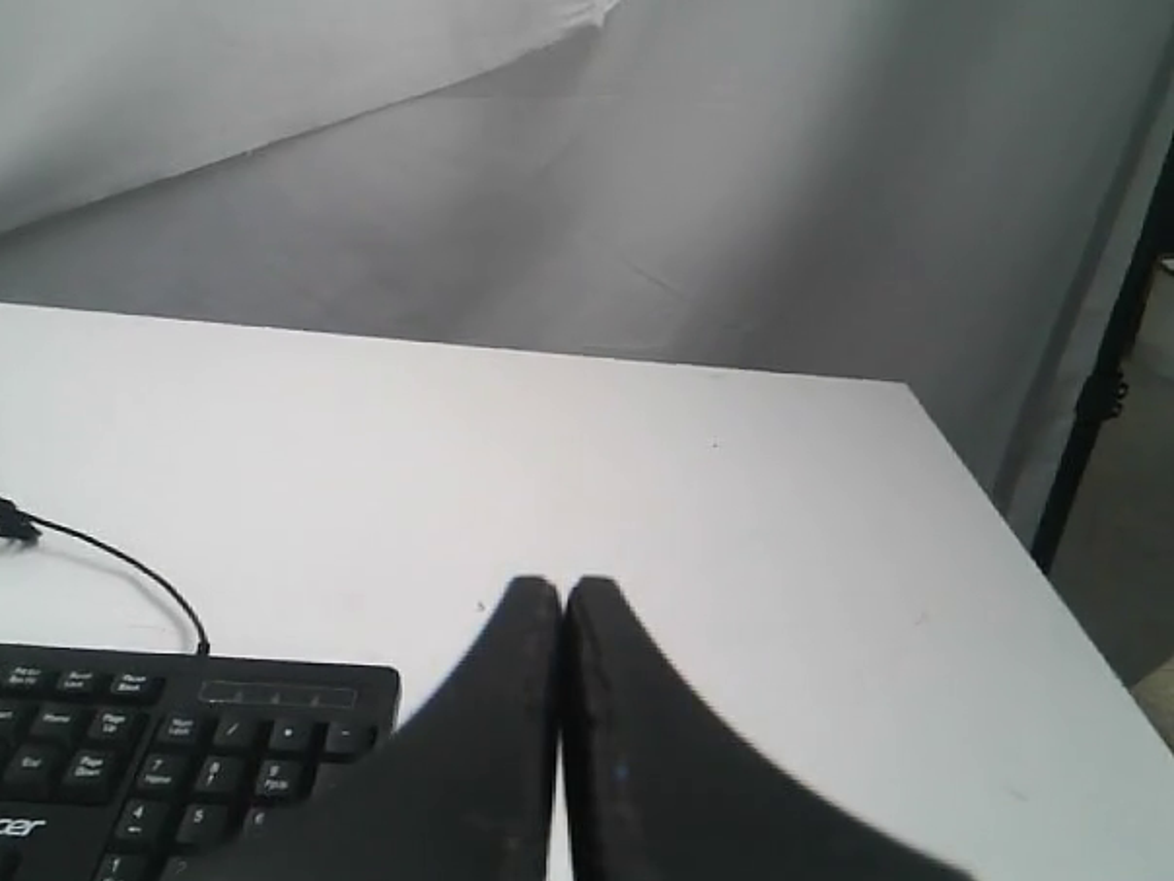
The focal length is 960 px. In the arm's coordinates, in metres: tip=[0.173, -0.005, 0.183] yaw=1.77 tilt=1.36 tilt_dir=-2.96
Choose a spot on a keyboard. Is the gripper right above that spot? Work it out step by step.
Keyboard: pixel (92, 769)
Spot straight below the gripper: below the image
Gap right in the image ~ -0.144 m
Gap up in the image ~ 0.141 m
Image right, in the arm's axes = (cos(yaw), sin(yaw)) = (cos(1.77), sin(1.77)) = (-0.198, 0.980)
Image up, in the arm's axes = (-sin(yaw), cos(yaw)) = (-0.980, -0.198)
Move = gap right * image right + gap up * image up = -0.144 * (-0.198, 0.980) + 0.141 * (-0.980, -0.198) = (-0.110, -0.169) m
New position = tip + move = (0.173, -0.005) + (-0.110, -0.169) = (0.063, -0.174) m
Length of the move = sqrt((-0.110)**2 + (-0.169)**2) = 0.202 m
Lined up (within 0.02 m)? 0.202 >= 0.02, so no
